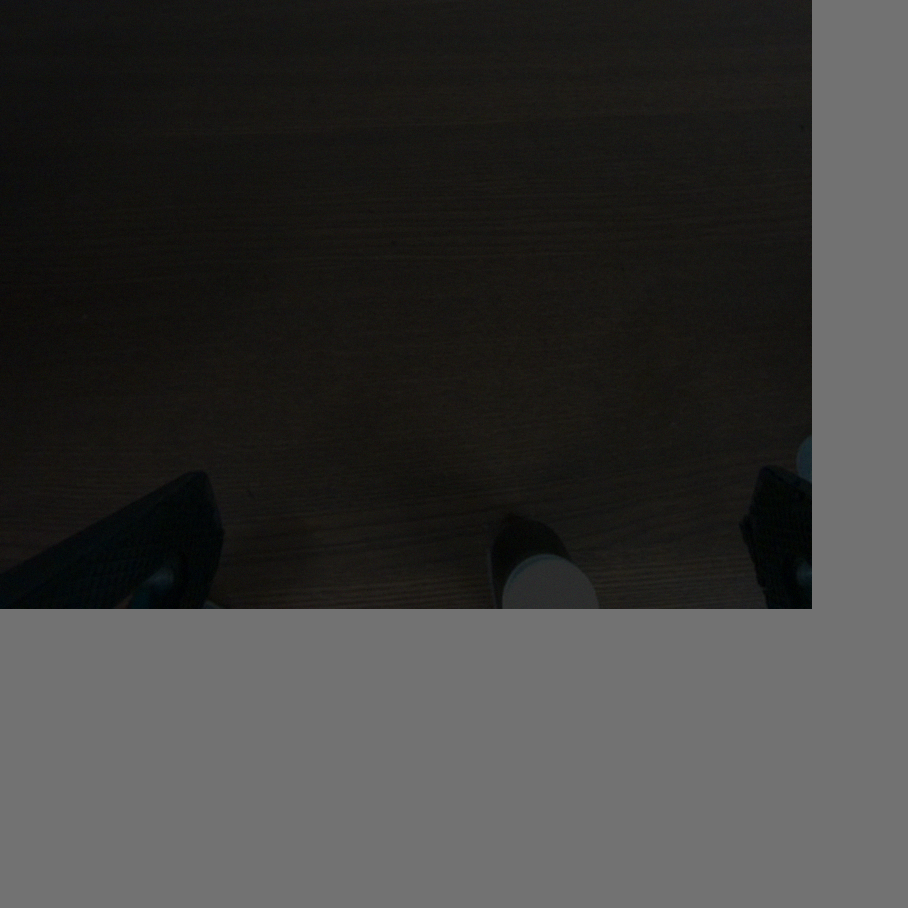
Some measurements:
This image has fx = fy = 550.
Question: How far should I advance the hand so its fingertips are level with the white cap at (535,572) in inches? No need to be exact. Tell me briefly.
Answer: About 2 inches.

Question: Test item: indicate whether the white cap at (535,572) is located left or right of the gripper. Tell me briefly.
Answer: Right.

